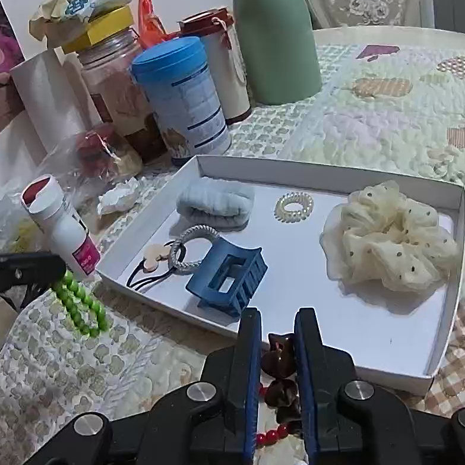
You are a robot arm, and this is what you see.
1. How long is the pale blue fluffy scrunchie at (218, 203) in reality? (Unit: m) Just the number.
0.081
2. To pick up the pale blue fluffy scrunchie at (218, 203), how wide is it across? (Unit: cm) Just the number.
5.3
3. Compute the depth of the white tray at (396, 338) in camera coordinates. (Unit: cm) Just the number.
26.7
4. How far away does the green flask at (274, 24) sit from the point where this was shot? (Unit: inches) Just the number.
20.5
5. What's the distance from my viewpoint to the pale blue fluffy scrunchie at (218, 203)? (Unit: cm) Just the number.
38.8
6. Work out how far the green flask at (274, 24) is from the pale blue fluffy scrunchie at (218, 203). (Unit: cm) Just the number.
33.3
